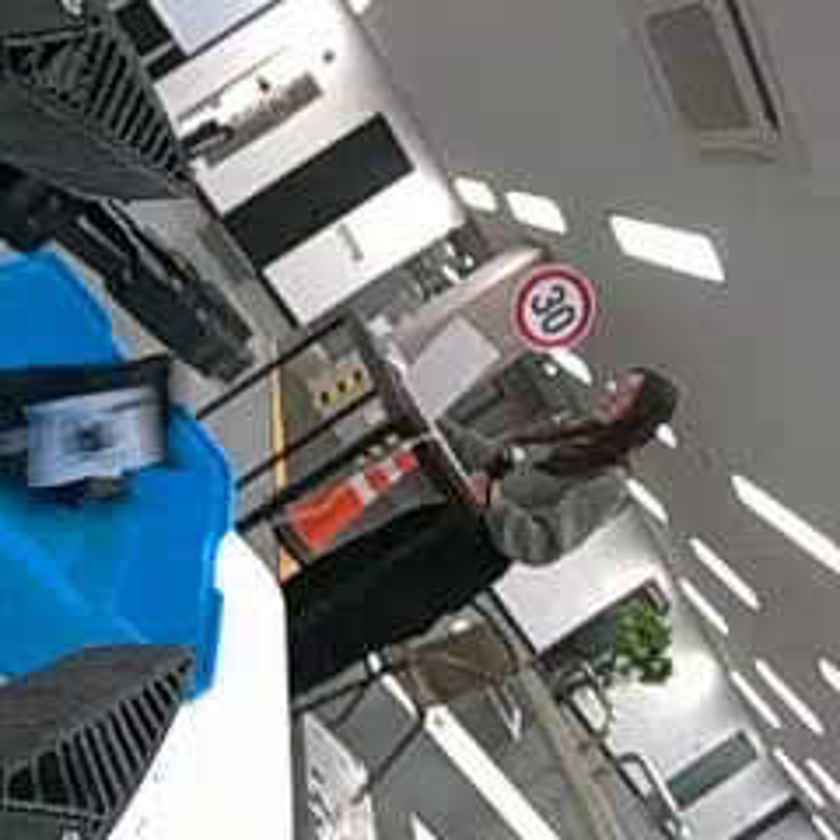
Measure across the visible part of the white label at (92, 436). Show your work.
Real span ≈ 5.6 cm
Endpoints: (87, 398), (99, 478)
Span in pixels = √((99 - 87)² + (478 - 398)²) = 81 px
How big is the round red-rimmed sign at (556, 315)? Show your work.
Real span ≈ 43.6 cm
Endpoints: (556, 264), (556, 348)
Span in pixels = 348 - 264 = 84 px
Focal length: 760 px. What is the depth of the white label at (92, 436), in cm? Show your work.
Depth = focal length · real span / span in pixels = 760 · 5.6 / 81 = 52.5 cm
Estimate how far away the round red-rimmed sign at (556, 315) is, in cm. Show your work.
Depth = focal length · real span / span in pixels = 760 · 43.6 / 84 = 394.5 cm
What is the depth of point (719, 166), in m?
3.476
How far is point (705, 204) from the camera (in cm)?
376.3
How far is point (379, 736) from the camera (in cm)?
323.5
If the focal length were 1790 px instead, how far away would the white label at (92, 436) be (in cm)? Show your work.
Depth = focal length · real span / span in pixels = 1790 · 5.6 / 81 = 123.8 cm
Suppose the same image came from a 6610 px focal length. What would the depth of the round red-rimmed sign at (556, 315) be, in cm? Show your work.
Depth = focal length · real span / span in pixels = 6610 · 43.6 / 84 = 3430.9 cm
